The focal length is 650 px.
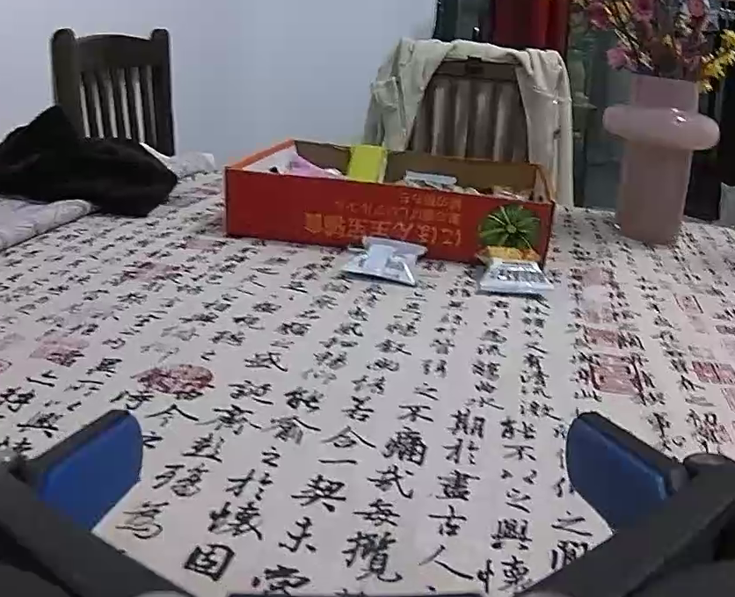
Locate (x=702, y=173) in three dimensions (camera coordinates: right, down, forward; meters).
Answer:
(1.971, -0.709, 3.436)

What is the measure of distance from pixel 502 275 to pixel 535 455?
24.4cm

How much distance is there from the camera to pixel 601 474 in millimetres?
117

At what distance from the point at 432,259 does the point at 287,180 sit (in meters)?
0.159

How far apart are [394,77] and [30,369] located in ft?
4.475

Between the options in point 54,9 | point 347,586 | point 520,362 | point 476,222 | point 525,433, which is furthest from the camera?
point 54,9

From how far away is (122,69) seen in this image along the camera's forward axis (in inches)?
50.31

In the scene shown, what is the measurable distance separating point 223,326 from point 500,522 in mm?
251

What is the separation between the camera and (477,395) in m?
0.387

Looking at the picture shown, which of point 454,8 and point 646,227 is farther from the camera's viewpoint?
point 454,8

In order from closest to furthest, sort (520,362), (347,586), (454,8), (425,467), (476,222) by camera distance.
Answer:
(347,586), (425,467), (520,362), (476,222), (454,8)

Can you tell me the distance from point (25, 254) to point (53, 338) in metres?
0.201

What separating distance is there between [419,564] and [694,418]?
215 millimetres

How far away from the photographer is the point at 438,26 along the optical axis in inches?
80.45

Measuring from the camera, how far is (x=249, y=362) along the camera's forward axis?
407mm

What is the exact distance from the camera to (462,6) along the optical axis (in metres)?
2.018

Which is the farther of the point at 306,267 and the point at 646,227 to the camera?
the point at 646,227

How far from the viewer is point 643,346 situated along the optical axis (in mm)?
455

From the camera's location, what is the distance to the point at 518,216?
1.933ft

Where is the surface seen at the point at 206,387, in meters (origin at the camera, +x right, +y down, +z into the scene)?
(-0.095, 0.053, 0.376)

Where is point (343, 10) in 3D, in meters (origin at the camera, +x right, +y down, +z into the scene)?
(-0.078, -0.948, 2.021)

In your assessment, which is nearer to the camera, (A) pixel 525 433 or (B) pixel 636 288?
(A) pixel 525 433

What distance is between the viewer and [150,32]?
55.13 inches
